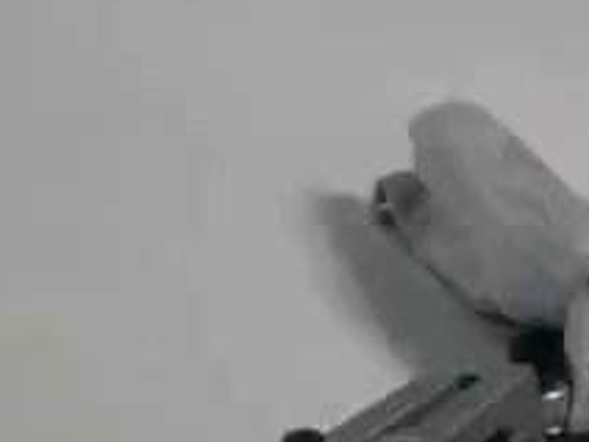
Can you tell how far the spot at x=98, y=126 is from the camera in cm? 25.9
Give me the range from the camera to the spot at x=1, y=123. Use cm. 24.9
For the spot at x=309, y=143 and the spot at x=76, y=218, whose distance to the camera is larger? spot at x=309, y=143
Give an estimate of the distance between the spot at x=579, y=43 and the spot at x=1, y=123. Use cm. 27.5
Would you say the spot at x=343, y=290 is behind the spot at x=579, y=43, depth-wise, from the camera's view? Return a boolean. False
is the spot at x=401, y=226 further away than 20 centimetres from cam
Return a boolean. True
